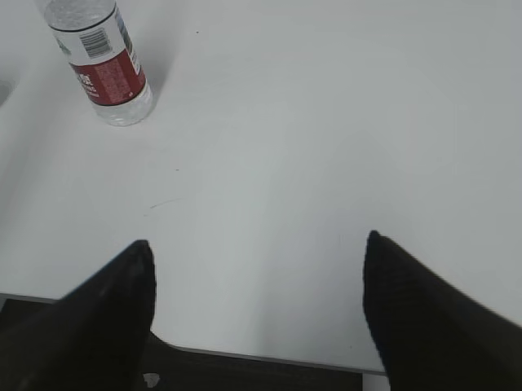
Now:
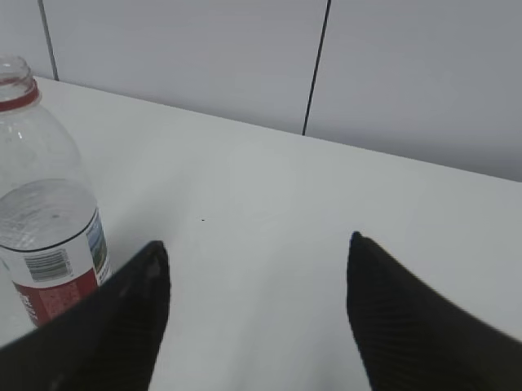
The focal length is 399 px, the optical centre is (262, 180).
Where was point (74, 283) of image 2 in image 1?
[116, 59]
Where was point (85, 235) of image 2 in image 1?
[114, 17]
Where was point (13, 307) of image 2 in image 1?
[75, 109]
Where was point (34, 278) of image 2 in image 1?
[89, 55]
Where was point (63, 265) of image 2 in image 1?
[105, 42]
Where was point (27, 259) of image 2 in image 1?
[81, 37]
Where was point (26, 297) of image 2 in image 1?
[87, 77]
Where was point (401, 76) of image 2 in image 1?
out of view
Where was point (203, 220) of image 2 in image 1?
[198, 32]
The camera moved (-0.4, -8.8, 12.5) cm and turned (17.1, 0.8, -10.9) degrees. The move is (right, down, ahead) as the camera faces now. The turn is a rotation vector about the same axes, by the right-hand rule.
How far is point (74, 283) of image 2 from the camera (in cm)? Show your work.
In image 1: (116, 59)
Lens distortion: small
With the camera's turn undone = (116, 59) rotated by (-17.1, -0.8, 10.9) degrees = (131, 156)
Parallax in y = 156 − 283 = -127 px
Pixels from centre = 156 − 180 = -24 px
Depth = (focal length × move down − pixels from centre × move ahead) ÷ parallax = (399 × (-8.8) − (-24) × 12.5) ÷ (-127) = (-3511.2 − (-300)) ÷ (-127) = -3211.2 ÷ (-127) = 25.3 cm
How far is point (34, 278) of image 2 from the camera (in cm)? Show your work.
In image 1: (89, 55)
Lens distortion: small
With the camera's turn undone = (89, 55) rotated by (-17.1, -0.8, 10.9) degrees = (107, 148)
Parallax in y = 148 − 278 = -130 px
Pixels from centre = 148 − 180 = -32 px
Depth = (focal length × move down − pixels from centre × move ahead) ÷ parallax = (399 × (-8.8) − (-32) × 12.5) ÷ (-130) = (-3511.2 − (-400)) ÷ (-130) = -3111.2 ÷ (-130) = 23.9 cm
